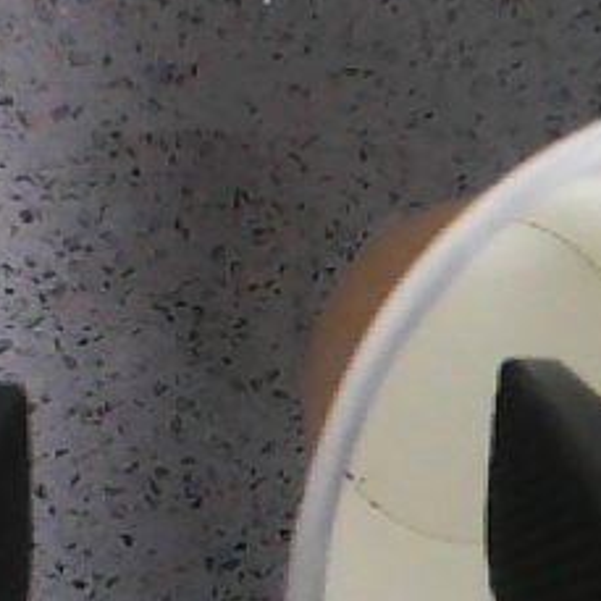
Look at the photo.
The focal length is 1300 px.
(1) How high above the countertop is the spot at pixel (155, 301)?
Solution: Relative to the countertop, the height of the spot at pixel (155, 301) is 0 mm.
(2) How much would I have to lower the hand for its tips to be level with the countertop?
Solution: The fingertips are 112 mm off the countertop.
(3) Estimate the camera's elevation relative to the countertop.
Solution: The lens's height over the countertop is 233 mm.
